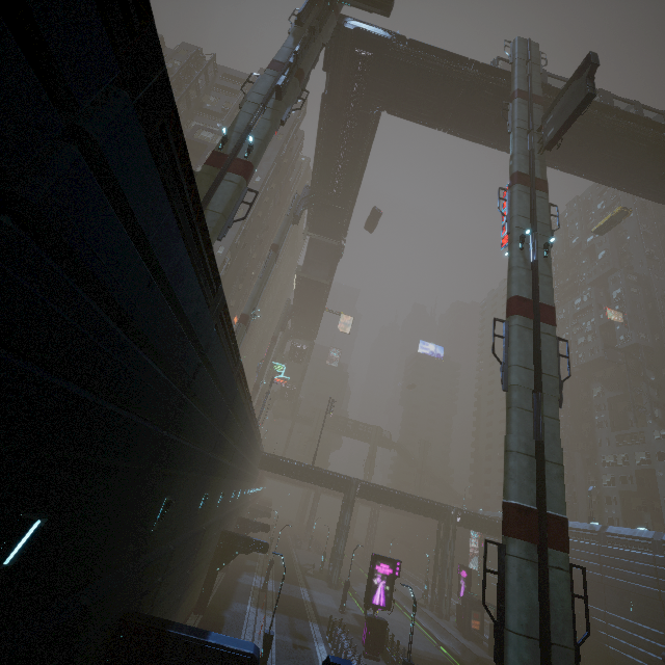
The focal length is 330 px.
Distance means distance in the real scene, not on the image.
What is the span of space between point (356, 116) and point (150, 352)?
33.4m

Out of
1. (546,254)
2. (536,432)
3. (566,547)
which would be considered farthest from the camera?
(546,254)

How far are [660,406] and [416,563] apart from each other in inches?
2312

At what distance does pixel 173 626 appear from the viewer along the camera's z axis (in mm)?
8422

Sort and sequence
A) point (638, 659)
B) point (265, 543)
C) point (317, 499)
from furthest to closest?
point (317, 499) > point (638, 659) > point (265, 543)

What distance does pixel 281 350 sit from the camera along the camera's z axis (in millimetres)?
69688

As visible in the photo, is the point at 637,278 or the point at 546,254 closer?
the point at 546,254

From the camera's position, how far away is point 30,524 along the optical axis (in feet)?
13.4

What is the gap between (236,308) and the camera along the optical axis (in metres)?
47.8

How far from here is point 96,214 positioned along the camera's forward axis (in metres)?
3.58

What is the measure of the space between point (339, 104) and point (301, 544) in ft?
237

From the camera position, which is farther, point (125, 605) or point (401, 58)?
point (401, 58)

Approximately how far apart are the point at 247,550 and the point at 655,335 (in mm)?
65900

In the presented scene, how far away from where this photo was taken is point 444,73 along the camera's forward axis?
27.2 meters

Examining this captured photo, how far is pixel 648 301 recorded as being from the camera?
5538 cm

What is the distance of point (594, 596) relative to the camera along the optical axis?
3600 cm

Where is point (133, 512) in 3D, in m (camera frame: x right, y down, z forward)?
(-4.56, 4.13, 7.61)

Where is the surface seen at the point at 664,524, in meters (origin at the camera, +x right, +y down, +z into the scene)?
(46.93, 27.10, 47.00)

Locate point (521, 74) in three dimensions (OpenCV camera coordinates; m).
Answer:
(13.96, -19.11, 24.61)

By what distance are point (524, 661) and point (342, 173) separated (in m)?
38.8

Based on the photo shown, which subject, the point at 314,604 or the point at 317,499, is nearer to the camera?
the point at 314,604

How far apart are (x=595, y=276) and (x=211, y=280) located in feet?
265

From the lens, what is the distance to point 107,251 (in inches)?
154
